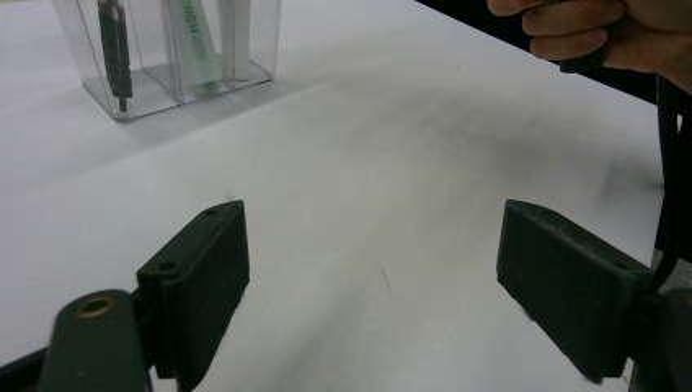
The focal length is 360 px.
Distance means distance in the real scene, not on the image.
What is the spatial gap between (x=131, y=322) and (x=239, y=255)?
0.117 ft

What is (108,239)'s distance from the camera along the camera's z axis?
0.16m

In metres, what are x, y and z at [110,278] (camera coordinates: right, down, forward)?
(-0.101, 0.035, 0.151)

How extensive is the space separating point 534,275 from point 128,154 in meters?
0.21

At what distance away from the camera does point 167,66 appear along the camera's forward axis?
22.0 cm

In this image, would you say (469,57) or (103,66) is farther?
(469,57)

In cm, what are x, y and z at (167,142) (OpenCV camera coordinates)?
(-11.1, -3.3, 21.8)

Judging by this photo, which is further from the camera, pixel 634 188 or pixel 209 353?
pixel 634 188

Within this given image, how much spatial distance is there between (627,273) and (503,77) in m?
0.40

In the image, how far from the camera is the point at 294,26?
387 mm

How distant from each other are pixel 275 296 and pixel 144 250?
0.07 meters

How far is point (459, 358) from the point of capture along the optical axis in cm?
15.8

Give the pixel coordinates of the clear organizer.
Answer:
(170, 49)

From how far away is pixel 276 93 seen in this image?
28.3 cm

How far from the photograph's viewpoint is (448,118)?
1.025ft

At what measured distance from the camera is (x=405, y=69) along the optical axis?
368 mm

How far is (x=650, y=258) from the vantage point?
23.8 centimetres

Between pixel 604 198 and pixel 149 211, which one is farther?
pixel 604 198
